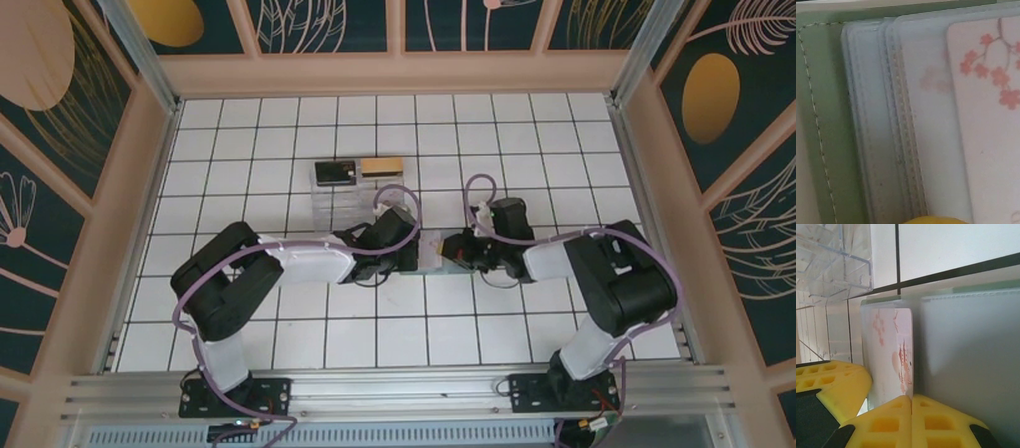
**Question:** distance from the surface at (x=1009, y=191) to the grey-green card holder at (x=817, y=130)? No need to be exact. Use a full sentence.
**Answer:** The 3D distance between the surface at (x=1009, y=191) and the grey-green card holder at (x=817, y=130) comes to 2 inches.

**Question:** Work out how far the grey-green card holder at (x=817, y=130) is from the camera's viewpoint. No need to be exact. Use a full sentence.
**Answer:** The depth of the grey-green card holder at (x=817, y=130) is 4 inches.

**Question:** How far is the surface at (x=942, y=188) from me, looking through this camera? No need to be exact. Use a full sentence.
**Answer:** From the viewpoint of this photo, the surface at (x=942, y=188) is 4 inches away.

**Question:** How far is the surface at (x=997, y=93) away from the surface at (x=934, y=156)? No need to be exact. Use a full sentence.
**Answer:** Going straight from the surface at (x=997, y=93) to the surface at (x=934, y=156) covers 1 inch.

